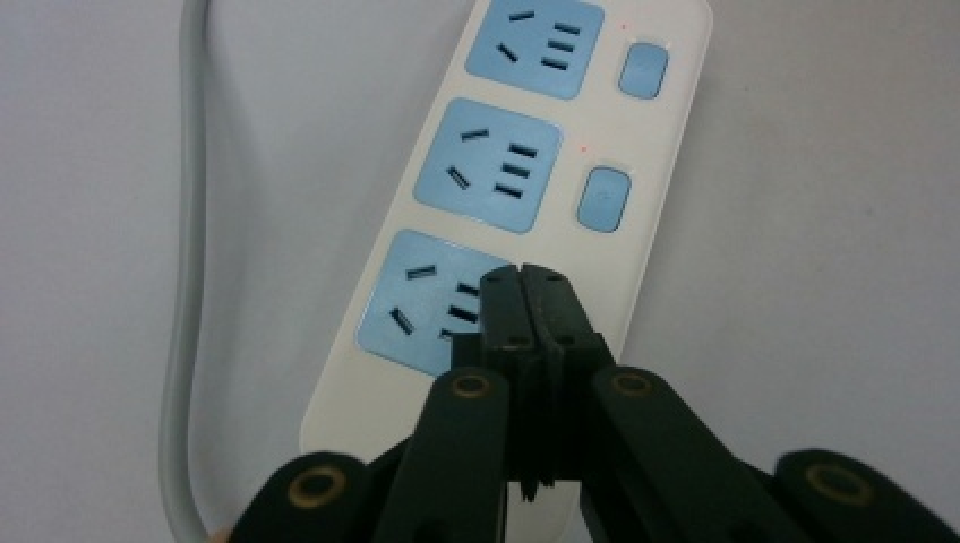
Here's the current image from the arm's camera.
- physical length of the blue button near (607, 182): 0.018 meters
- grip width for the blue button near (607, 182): 0.011 meters
